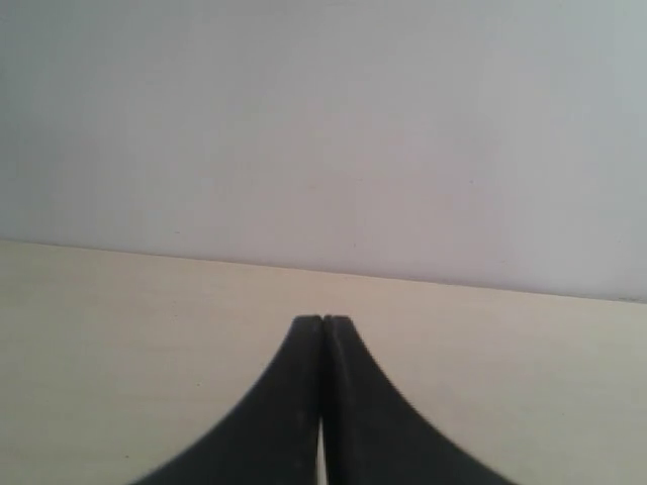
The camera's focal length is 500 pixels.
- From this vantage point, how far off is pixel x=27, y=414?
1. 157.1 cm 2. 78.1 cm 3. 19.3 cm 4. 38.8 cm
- 4
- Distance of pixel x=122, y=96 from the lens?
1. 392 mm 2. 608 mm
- 2
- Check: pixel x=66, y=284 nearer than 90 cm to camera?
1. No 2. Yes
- 2
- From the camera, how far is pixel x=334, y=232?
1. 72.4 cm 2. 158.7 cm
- 1
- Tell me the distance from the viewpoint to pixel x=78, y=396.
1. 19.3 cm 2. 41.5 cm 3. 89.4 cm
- 2
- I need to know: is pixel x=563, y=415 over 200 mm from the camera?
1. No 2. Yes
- 2
